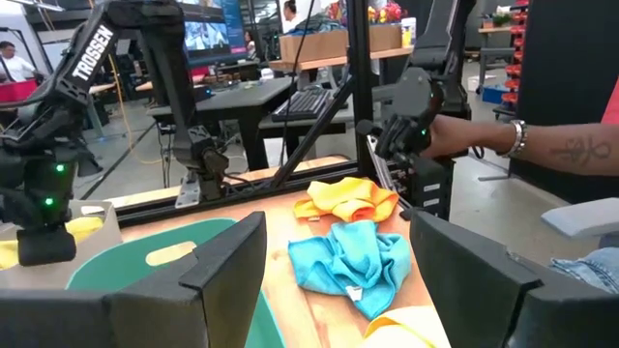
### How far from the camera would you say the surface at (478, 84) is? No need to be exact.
454 centimeters

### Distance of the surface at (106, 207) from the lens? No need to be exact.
62 centimeters

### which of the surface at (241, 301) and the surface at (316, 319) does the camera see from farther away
the surface at (316, 319)

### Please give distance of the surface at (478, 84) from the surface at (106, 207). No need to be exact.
504 centimeters

